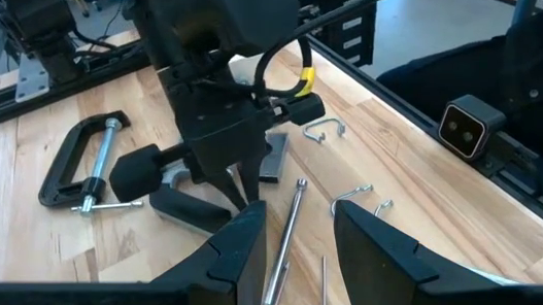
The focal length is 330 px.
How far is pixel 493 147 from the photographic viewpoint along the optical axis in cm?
30.8

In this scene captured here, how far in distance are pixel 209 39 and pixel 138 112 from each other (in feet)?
1.007

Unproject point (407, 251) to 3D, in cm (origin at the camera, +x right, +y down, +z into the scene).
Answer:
(2.8, 2.1, 6.9)

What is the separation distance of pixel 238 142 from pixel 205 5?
9.5cm

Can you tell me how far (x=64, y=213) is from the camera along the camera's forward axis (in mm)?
371

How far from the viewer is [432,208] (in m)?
0.303

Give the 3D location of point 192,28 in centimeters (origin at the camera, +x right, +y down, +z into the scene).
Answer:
(-5.1, -8.0, 21.7)

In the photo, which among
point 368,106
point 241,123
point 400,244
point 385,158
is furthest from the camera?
point 368,106

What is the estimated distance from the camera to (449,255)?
27.1 cm

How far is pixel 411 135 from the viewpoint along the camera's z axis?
1.218ft

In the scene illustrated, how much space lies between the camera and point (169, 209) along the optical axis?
0.329m

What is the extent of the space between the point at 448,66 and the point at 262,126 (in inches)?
17.81

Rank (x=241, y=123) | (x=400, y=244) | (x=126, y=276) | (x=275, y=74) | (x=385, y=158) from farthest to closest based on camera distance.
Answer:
(x=275, y=74) → (x=385, y=158) → (x=126, y=276) → (x=241, y=123) → (x=400, y=244)

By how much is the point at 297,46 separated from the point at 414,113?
23.8 centimetres

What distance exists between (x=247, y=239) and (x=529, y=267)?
28.3cm

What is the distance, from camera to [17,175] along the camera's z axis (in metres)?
0.431

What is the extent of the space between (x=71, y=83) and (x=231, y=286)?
596 millimetres

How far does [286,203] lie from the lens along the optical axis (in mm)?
334

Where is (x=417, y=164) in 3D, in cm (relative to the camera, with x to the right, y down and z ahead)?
(15.1, 1.2, 34.2)

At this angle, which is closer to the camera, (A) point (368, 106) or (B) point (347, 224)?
(B) point (347, 224)

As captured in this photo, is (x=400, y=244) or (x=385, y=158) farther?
(x=385, y=158)

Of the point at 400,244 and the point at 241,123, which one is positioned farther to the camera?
the point at 241,123

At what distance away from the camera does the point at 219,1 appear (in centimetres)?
19.8
